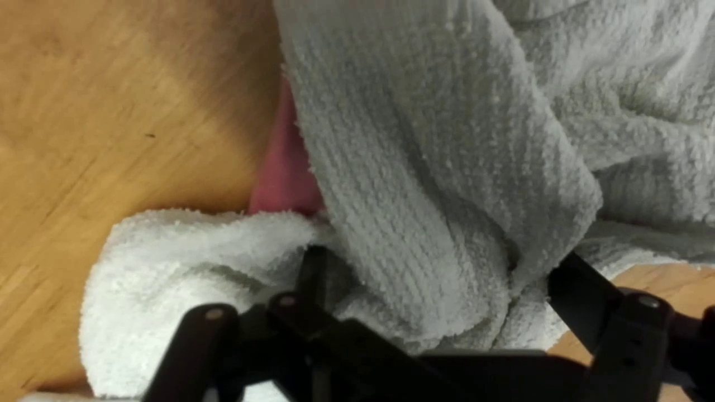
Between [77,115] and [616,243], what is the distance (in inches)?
7.73

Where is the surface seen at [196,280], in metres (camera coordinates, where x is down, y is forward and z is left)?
(0.029, 0.156, 0.062)

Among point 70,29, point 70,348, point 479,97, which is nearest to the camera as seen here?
point 479,97

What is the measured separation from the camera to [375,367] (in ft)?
0.272

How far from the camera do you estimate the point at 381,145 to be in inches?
5.02

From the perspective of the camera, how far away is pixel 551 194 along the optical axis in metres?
0.121

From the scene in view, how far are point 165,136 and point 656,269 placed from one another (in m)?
0.208

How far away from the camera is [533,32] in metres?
0.122

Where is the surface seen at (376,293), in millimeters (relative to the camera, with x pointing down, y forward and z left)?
(31, 140, -6)

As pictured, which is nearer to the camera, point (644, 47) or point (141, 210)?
point (644, 47)

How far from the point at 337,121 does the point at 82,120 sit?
99 mm

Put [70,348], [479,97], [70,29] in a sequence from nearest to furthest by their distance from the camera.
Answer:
[479,97] → [70,29] → [70,348]

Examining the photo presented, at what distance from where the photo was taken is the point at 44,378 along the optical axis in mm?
200

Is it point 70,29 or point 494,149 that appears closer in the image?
point 494,149

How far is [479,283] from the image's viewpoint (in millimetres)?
142

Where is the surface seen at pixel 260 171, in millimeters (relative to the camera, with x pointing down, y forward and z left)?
(-13, 158, 38)

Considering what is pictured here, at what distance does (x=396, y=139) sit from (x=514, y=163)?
0.035m

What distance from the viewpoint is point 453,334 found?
149 millimetres

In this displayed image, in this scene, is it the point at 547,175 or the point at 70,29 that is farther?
the point at 70,29

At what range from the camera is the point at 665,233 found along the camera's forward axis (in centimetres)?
13.6

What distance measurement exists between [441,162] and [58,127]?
14.0 cm

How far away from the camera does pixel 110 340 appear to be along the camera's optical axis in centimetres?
16.1

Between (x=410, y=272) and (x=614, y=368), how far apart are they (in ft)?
0.213
